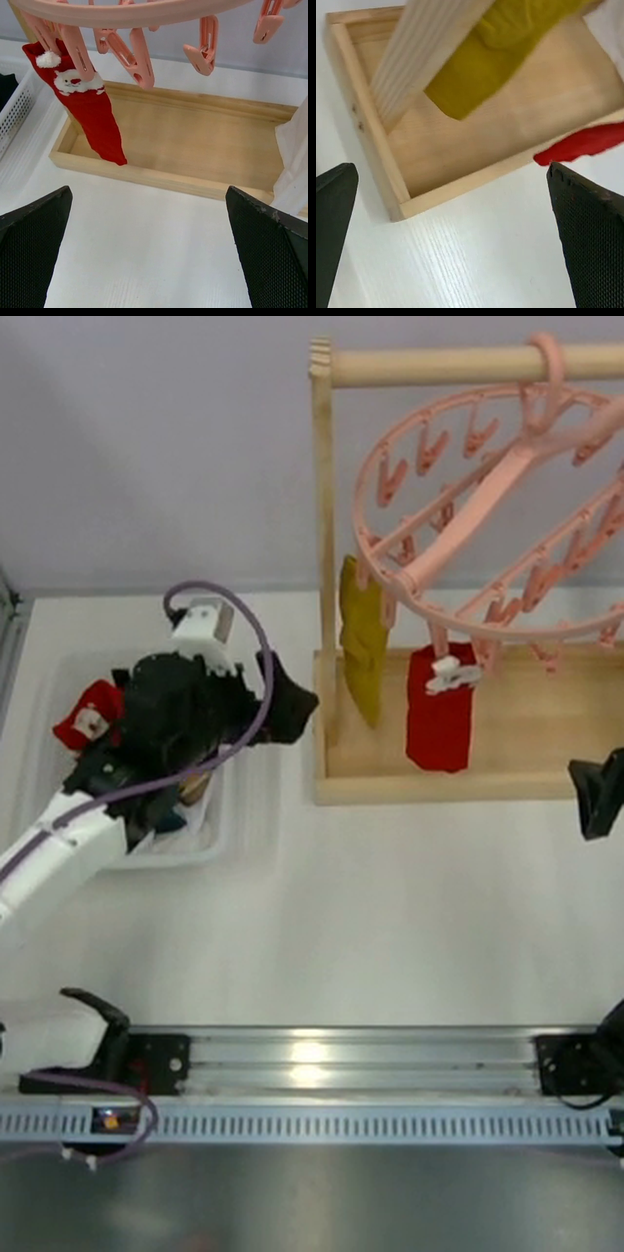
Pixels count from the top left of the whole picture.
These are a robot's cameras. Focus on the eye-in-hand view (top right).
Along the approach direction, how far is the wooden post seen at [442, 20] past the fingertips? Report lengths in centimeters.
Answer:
9.6 centimeters
